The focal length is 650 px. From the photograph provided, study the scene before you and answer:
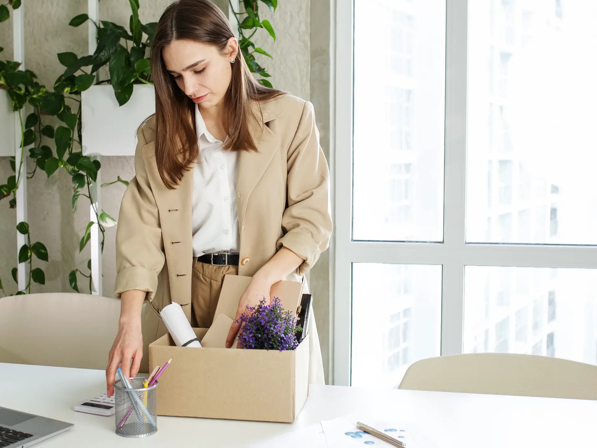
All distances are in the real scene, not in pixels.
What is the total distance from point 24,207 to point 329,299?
4.59 ft

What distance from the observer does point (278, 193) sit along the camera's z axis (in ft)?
5.38

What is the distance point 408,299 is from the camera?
2900mm

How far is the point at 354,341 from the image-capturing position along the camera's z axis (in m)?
2.96

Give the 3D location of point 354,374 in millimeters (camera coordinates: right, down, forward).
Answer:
(248, 677, 2977)

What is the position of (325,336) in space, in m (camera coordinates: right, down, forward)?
(0.12, 0.49, 2.87)

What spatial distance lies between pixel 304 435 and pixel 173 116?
860mm

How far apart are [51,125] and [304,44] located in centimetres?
120

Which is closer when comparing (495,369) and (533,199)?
(495,369)

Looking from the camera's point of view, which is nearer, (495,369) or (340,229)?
(495,369)

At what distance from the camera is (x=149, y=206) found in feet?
5.39

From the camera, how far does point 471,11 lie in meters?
2.79

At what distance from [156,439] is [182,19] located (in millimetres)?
924

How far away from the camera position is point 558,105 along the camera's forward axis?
9.07 feet

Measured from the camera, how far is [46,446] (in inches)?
43.9

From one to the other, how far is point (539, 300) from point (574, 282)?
0.51 feet

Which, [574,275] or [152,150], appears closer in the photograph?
[152,150]

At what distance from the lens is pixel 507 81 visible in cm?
279

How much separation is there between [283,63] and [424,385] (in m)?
1.65

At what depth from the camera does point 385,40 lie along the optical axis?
2863mm

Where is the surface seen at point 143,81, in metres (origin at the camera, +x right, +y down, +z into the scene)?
(-0.62, -0.58, 2.61)
